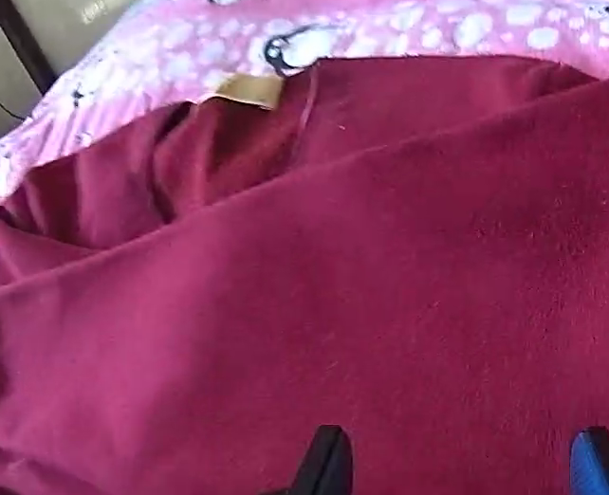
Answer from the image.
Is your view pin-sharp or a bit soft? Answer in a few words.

A bit soft

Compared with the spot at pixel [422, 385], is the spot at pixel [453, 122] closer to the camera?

nope

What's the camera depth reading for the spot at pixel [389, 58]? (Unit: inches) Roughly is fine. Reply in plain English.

About 10 inches.

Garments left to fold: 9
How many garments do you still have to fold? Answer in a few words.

9 garments

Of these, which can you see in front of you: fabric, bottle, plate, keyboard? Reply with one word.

Fabric

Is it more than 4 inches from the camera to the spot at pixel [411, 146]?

yep

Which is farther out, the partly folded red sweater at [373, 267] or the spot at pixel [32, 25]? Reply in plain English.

It's the spot at pixel [32, 25].

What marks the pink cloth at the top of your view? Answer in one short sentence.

It has pale spots and some black-and-white figures printed on it.

